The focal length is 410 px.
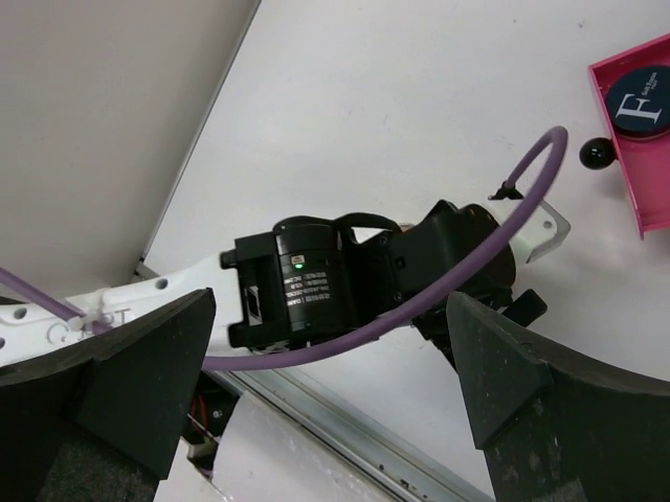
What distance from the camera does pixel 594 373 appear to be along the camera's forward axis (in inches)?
2.93

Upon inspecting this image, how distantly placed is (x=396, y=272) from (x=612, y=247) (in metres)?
0.312

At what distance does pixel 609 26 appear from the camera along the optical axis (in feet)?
1.583

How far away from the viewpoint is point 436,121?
1.839 ft

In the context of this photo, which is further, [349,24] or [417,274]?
[349,24]

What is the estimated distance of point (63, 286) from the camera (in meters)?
0.733

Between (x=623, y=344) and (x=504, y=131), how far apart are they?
278 millimetres

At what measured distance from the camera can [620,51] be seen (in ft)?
1.546

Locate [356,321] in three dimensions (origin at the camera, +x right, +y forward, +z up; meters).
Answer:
(0.007, 0.241, -0.043)

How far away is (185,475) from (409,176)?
0.566m

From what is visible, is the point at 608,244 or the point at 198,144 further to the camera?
the point at 198,144

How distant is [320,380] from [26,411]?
0.519 metres

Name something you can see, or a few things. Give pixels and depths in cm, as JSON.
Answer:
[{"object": "open pink drawer", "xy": [654, 199], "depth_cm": 36.6}]

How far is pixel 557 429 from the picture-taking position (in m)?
0.072

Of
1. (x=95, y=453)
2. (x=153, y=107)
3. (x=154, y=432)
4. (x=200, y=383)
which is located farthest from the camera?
(x=153, y=107)

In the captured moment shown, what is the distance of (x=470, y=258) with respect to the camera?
0.208m

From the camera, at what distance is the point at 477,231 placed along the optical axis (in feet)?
0.782

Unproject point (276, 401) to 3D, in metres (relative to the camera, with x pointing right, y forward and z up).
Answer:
(-0.097, 0.588, -0.220)
